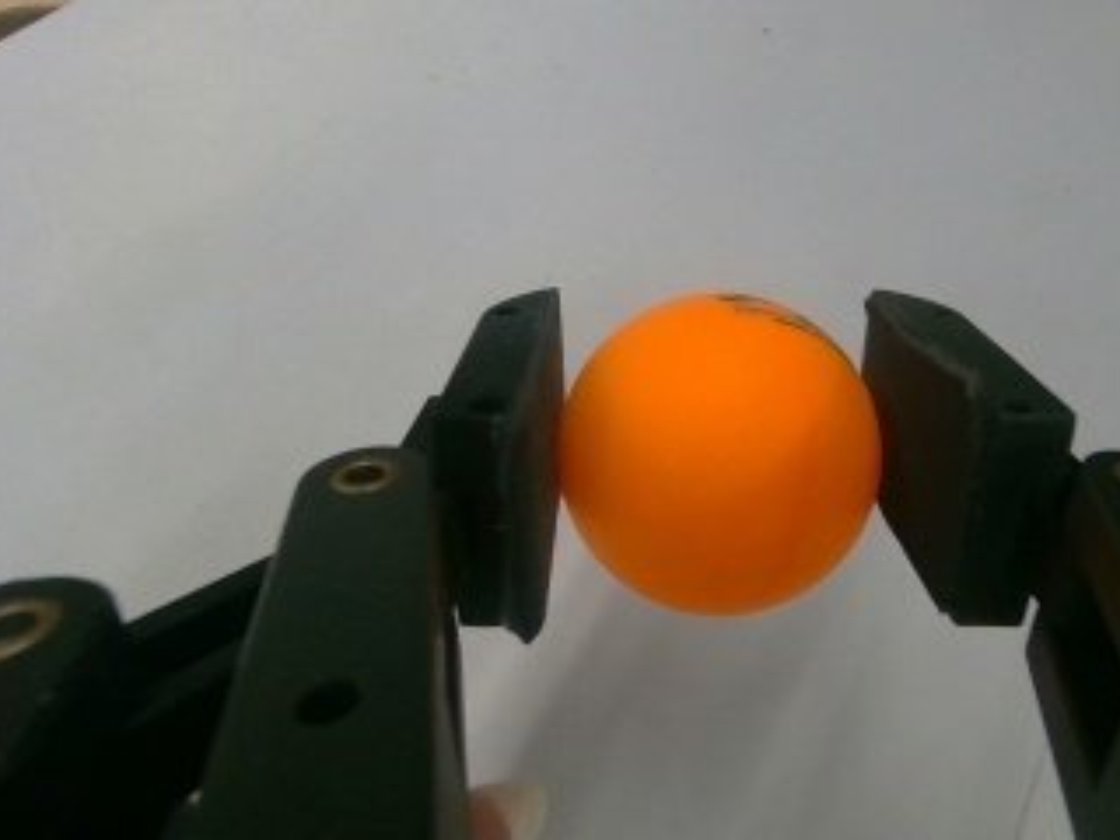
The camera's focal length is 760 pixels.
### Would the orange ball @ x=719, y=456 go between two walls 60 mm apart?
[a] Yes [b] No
a

